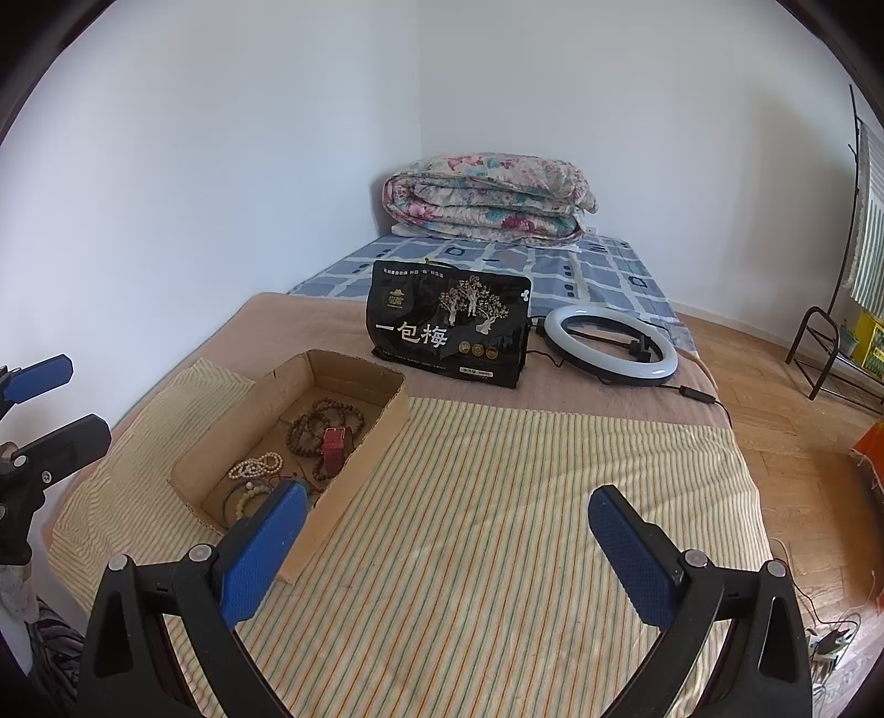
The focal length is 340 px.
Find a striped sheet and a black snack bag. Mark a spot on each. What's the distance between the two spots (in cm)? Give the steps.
Striped sheet: at (462, 589), depth: about 25.5 cm
Black snack bag: at (446, 320), depth: about 47.1 cm
Difference across the image: about 26.6 cm
Depth difference = 47.1 - 25.5 = 21.6 cm
Total distance = sqrt(difference across the image^2 + depth difference^2) = sqrt(26.6^2 + 21.6^2) = 34.3 cm
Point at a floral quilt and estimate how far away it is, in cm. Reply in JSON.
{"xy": [489, 198], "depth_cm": 104.2}
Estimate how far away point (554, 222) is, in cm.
103.9
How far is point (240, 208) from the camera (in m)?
0.593
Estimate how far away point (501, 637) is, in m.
0.220
